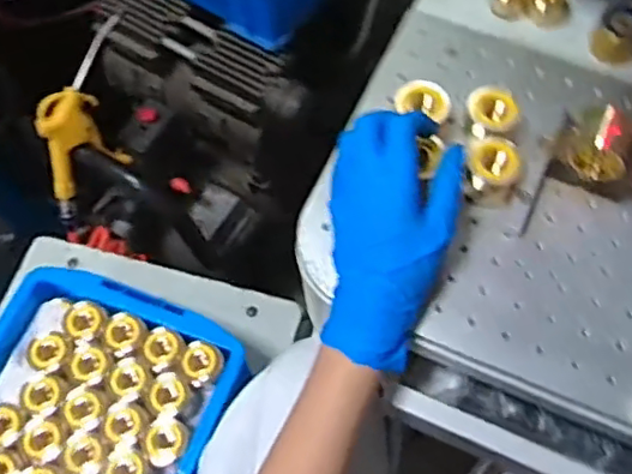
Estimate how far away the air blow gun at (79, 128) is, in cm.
79.6
